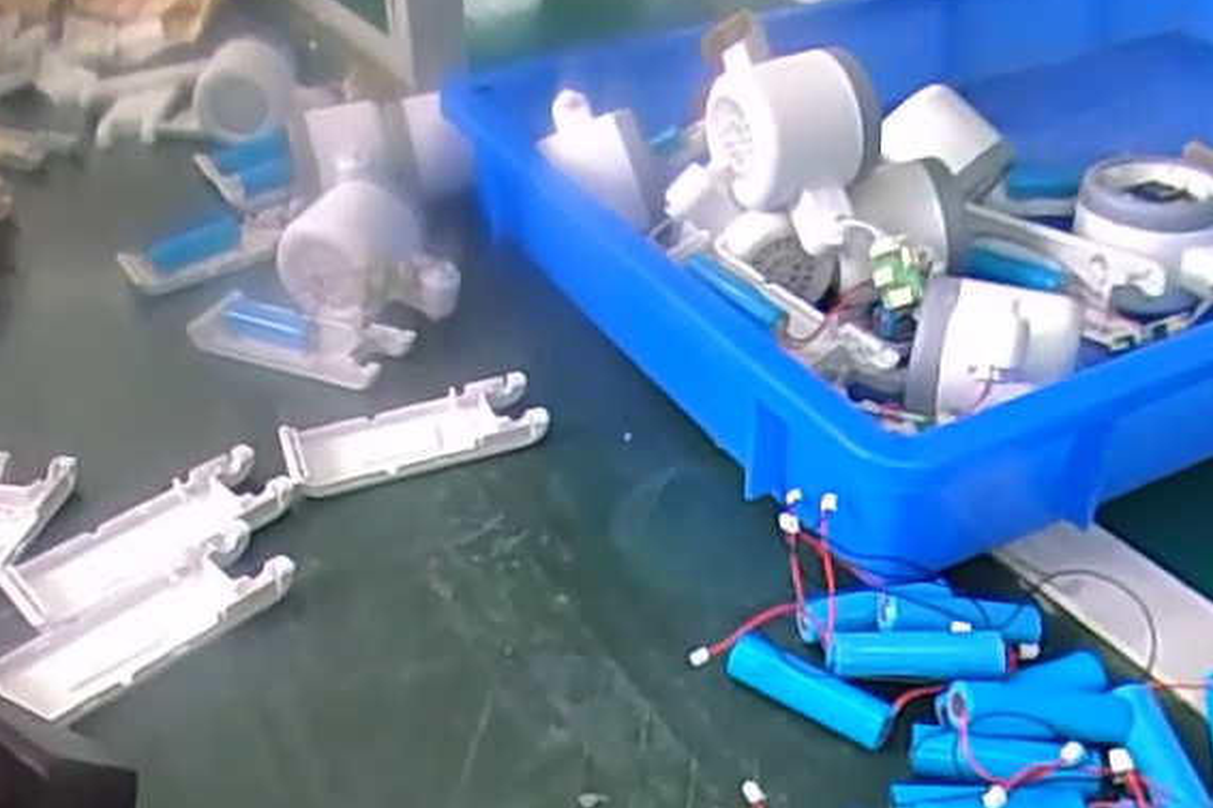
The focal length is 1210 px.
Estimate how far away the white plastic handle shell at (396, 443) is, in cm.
50.0
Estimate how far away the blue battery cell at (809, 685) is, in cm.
37.1
